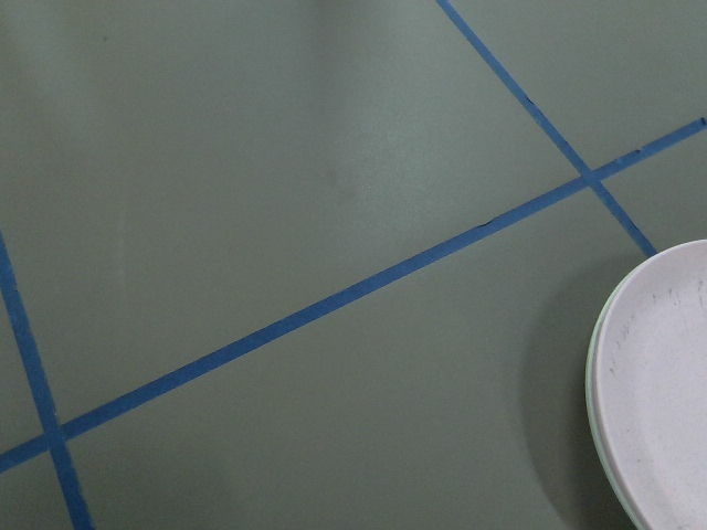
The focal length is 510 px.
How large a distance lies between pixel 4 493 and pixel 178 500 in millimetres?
95

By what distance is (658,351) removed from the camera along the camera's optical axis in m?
0.33

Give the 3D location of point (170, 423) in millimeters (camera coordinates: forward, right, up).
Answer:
(302, -108, -91)

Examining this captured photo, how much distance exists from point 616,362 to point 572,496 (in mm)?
84

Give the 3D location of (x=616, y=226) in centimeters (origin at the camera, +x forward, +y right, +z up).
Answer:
(37.7, 19.3, 3.0)

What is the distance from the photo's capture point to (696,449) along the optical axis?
310 mm

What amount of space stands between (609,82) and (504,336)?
0.25 m

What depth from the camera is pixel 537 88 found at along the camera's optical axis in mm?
425

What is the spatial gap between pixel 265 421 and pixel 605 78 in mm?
388

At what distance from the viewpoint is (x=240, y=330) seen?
1.073 feet

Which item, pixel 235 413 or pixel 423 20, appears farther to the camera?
pixel 423 20

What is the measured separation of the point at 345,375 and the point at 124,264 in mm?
163

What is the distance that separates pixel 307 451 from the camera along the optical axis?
30.1 cm

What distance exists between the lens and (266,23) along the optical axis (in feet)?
1.42

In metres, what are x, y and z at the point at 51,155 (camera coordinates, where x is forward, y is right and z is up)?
(0.368, -0.217, 0.081)

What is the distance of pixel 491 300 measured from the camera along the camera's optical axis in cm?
34.7

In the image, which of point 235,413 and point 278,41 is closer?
point 235,413

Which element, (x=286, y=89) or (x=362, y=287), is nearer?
(x=362, y=287)

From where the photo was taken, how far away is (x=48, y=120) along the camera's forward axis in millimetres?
379

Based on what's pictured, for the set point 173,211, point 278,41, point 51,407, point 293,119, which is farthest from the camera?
point 278,41

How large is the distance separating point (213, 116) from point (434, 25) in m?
0.21

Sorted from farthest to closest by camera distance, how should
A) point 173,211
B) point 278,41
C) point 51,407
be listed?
point 278,41 > point 173,211 > point 51,407

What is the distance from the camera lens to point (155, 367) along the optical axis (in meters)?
0.31
